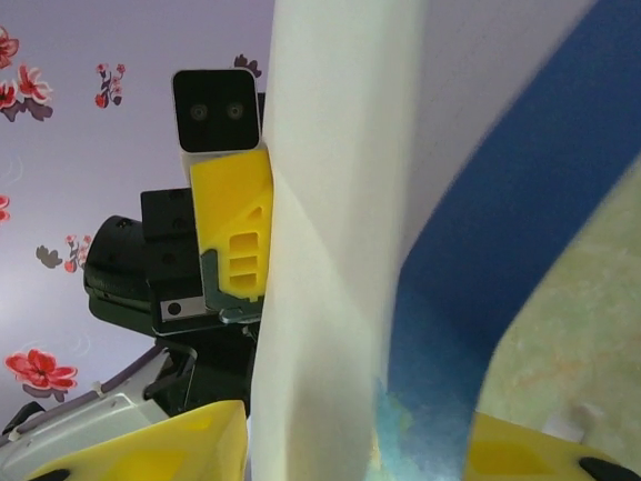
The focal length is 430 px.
1. depth check: point <64, 206> beyond point <294, 277>? Answer yes or no.
Yes.
2. depth check: point <361, 289> beyond point <240, 116>? Answer yes or no.
No.
3. depth check: point <253, 39> beyond point <259, 218>? Answer yes or no.
Yes.
4. What is the depth value of point <120, 98>?
About 635 mm.
5. how far is point <64, 206> from point <361, 289> in real life
Best guess: 725 mm.
6. What's the spatial distance between point <294, 277> and point <120, 98>?
It's about 637 mm.
